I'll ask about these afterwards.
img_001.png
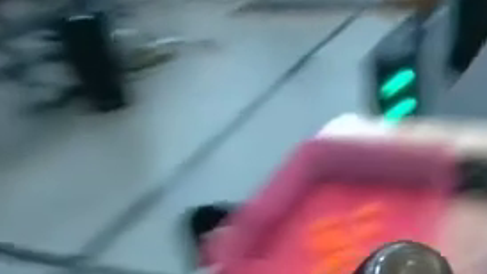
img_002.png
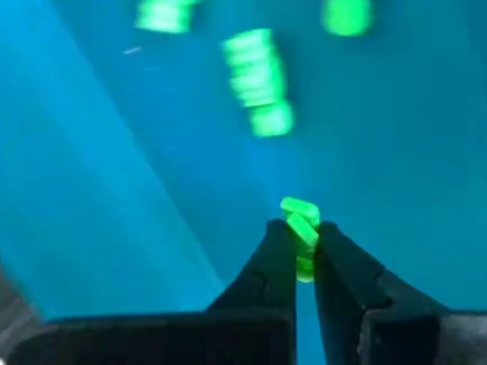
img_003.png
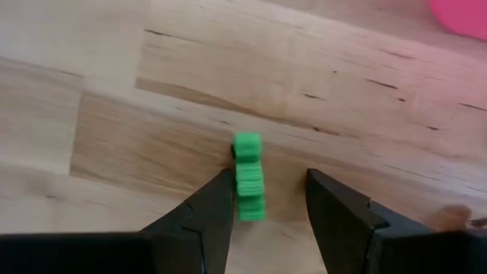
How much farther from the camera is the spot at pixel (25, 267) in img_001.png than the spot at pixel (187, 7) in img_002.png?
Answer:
2.23 m
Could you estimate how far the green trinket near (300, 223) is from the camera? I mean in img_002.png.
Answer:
0.10 m
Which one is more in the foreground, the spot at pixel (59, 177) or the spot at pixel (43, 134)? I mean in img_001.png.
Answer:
The spot at pixel (59, 177)
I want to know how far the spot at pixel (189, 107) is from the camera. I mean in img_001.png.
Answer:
3.57 m
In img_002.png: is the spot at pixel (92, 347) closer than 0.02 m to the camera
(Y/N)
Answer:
N
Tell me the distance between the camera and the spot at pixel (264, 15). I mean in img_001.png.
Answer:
5.20 m
